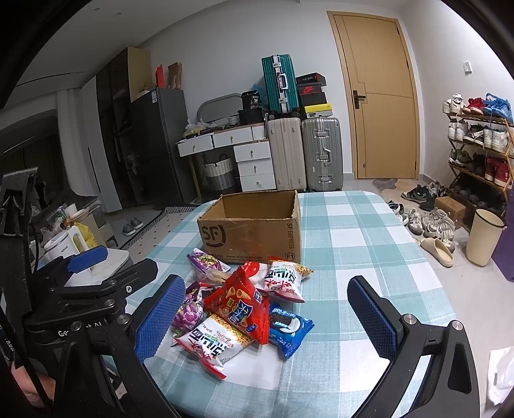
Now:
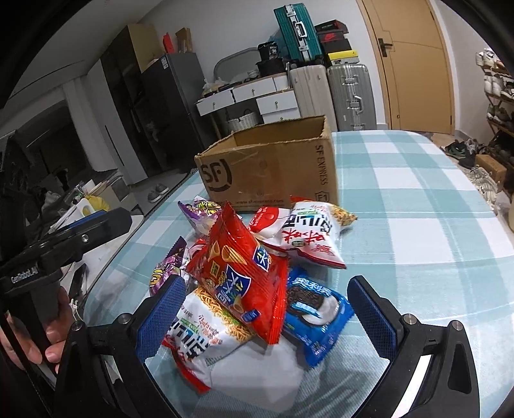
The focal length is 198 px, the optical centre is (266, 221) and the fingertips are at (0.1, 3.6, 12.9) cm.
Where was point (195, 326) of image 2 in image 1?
[215, 337]
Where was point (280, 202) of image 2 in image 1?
[259, 258]
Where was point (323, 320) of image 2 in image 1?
[291, 330]
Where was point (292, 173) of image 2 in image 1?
[269, 240]
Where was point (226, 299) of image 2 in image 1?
[236, 319]
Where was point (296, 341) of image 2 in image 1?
[276, 343]
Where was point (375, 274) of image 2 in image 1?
[324, 306]
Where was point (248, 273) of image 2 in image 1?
[251, 304]
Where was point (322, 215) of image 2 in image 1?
[289, 271]
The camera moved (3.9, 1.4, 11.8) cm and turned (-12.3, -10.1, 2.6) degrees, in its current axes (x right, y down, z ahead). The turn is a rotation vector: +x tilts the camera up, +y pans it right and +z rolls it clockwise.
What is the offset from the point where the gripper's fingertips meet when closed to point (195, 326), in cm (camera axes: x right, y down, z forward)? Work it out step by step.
In image 1: (215, 337)
Lens distortion: large, but it mostly cancels out here
Without the rotation = (215, 337) rotated by (12.3, 10.1, -2.6) degrees = (258, 285)
Disparity in x = 258 − 195 = 63 px
Pixels from centre = 258 − 266 = -8 px
Depth = (focal length × move right − pixels from centre × move ahead) ÷ disparity = (198 × 3.9 − (-8) × 11.8) ÷ 63 = (772.2 − (-94.4)) ÷ 63 = 866.6 ÷ 63 = 13.8 cm
Right of the camera ≈ -5.7 cm
Down from the camera ≈ 8.6 cm
Offset = (right, down, depth) − fingertips = (-5.7, 8.6, 13.8) − (0.1, 3.6, 12.9) = (-5.8, 5.0, 0.9) cm
Between the fingers? no
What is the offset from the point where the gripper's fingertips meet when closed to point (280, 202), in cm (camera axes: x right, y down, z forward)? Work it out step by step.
In image 1: (259, 258)
Lens distortion: small
Without the rotation = (259, 258) rotated by (12.3, 10.1, -2.6) degrees = (295, 215)
Disparity in x = 295 − 280 = 15 px
Pixels from centre = 295 − 266 = 29 px
Depth = (focal length × move right − pixels from centre × move ahead) ÷ disparity = (198 × 3.9 − 29 × 11.8) ÷ 15 = (772.2 − 342.2) ÷ 15 = 430 ÷ 15 = 28.7 cm
Right of the camera ≈ 2.1 cm
Down from the camera ≈ -2.9 cm
Offset = (right, down, depth) − fingertips = (2.1, -2.9, 28.7) − (0.1, 3.6, 12.9) = (2.0, -6.5, 15.8) cm
Between the fingers? no
